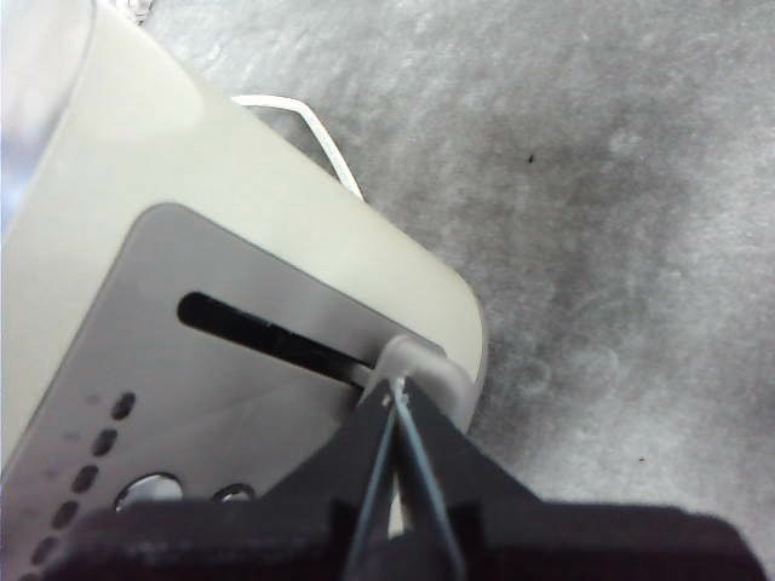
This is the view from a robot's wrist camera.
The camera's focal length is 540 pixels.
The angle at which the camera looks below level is 47°.
